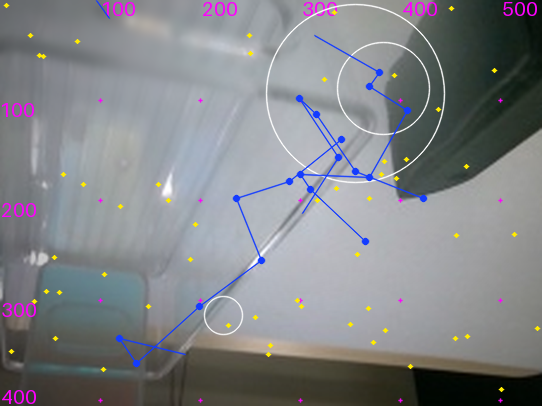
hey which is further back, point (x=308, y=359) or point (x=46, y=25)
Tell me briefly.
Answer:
My answer is point (x=308, y=359).
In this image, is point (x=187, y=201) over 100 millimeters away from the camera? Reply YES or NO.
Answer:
YES
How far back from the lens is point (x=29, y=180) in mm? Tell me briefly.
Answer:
Close to 257 millimeters.
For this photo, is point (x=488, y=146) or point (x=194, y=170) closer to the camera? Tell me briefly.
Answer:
Point (x=488, y=146) is closest.
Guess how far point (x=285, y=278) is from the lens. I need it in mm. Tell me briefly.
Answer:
The camera is 382 millimeters from point (x=285, y=278).
